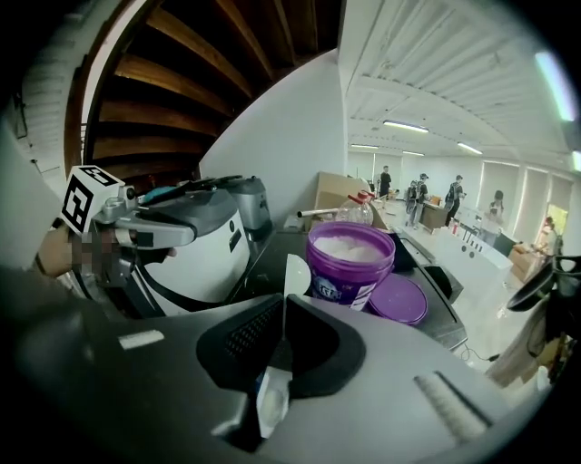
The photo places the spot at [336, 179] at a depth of 4 ft.
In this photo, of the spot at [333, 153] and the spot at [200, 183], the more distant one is the spot at [333, 153].
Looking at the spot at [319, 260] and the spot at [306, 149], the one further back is the spot at [306, 149].
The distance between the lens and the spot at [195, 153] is 4 ft.
